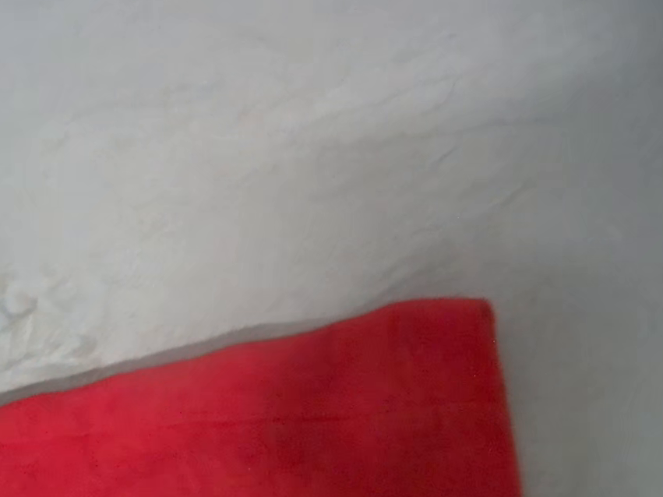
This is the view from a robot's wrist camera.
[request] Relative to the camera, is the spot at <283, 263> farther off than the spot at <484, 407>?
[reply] Yes
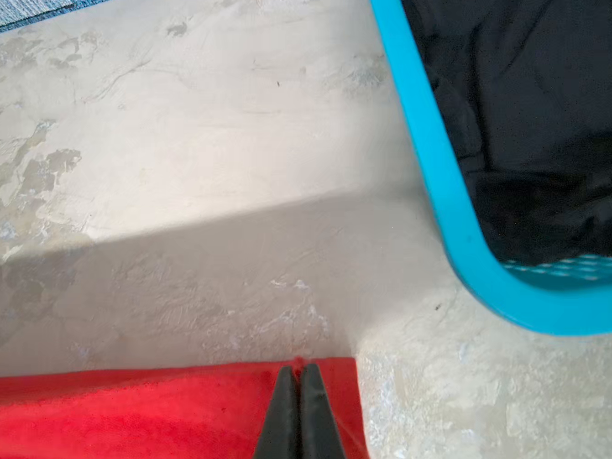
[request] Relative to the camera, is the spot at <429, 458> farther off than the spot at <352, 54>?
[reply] No
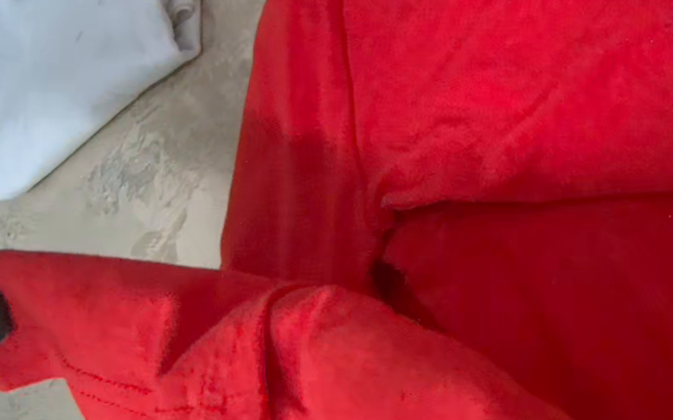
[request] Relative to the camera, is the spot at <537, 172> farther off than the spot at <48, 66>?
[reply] No
